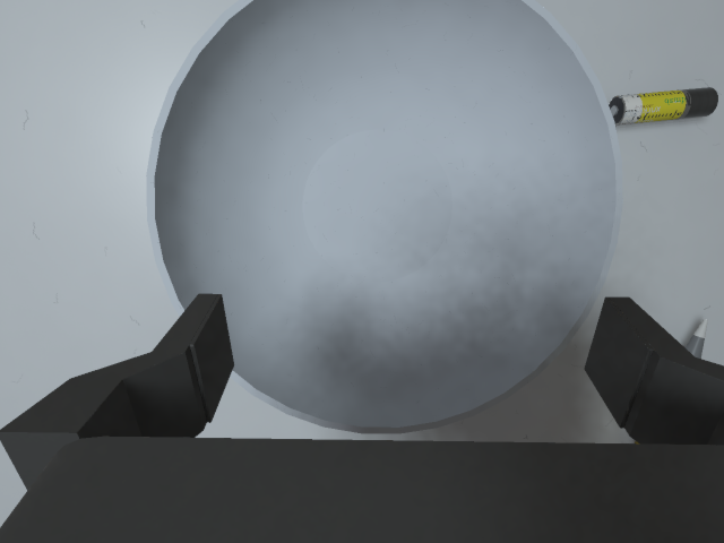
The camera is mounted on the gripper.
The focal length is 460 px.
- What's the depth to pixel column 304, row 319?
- Approximately 22.8 cm
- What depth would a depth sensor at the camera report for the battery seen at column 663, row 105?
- Approximately 22.8 cm
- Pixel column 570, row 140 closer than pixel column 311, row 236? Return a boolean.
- True
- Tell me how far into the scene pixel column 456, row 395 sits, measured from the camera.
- Approximately 20.9 cm
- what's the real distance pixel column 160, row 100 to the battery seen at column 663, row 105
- Approximately 24.7 cm
